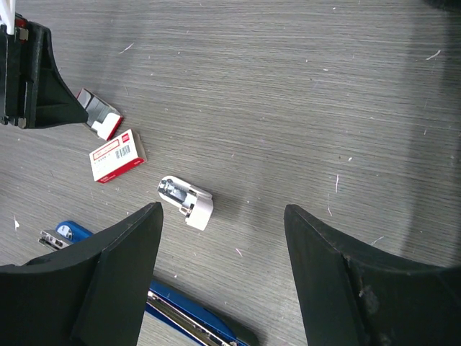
[request] Does the red-and-white cardboard box near (x=120, y=154) fit in 9 centimeters of space side to side?
[A] Yes
[B] No
[reply] [A]
